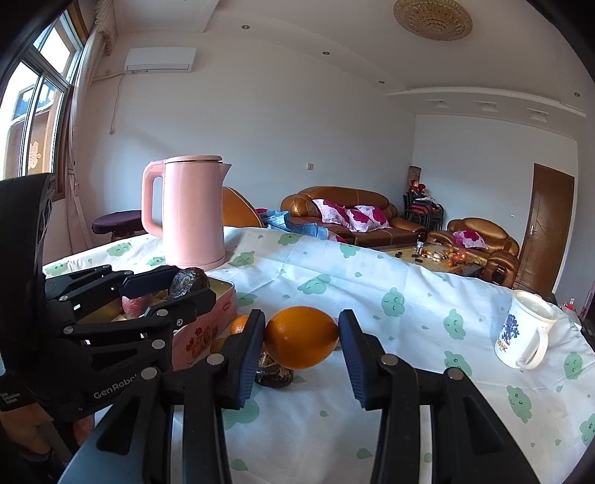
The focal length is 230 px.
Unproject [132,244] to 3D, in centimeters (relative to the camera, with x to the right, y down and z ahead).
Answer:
(-41.6, -2.9, 45.5)

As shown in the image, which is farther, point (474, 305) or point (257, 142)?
point (257, 142)

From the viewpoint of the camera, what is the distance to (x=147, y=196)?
0.396m

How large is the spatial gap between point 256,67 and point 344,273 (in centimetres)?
290.4

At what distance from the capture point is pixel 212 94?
194.0 centimetres

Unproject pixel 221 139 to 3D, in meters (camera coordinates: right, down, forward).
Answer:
(-0.883, -1.312, 2.206)

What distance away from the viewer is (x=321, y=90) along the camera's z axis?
2598 mm

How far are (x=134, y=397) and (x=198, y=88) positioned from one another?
281.1 centimetres

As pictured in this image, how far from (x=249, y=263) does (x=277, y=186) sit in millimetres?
2468

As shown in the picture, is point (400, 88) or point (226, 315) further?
point (400, 88)

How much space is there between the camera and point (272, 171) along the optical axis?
2.678 metres

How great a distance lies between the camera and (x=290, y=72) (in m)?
2.281

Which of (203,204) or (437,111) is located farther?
(437,111)

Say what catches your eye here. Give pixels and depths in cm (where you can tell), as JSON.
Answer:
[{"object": "white mug", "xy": [526, 330]}, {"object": "white cloth", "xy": [372, 298], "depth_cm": 38.5}, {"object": "tin", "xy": [208, 328], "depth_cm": 24.2}, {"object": "orange", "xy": [301, 337], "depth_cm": 10.7}]

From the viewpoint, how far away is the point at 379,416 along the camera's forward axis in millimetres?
170

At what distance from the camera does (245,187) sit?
256.3cm

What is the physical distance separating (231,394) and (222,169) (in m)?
0.433

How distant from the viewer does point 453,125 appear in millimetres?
3110
